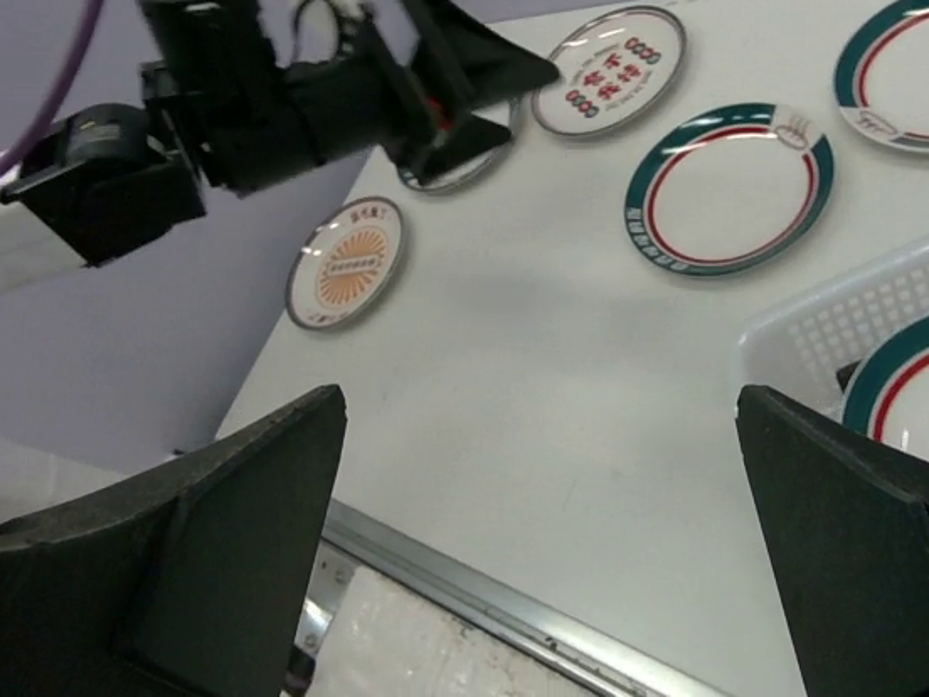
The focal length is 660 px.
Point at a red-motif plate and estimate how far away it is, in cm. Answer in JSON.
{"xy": [610, 68], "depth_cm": 79.5}
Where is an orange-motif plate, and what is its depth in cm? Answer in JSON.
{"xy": [345, 261], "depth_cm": 87.1}
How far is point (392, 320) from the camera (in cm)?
77.6
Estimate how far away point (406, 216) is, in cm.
86.0
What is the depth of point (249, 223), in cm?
88.5
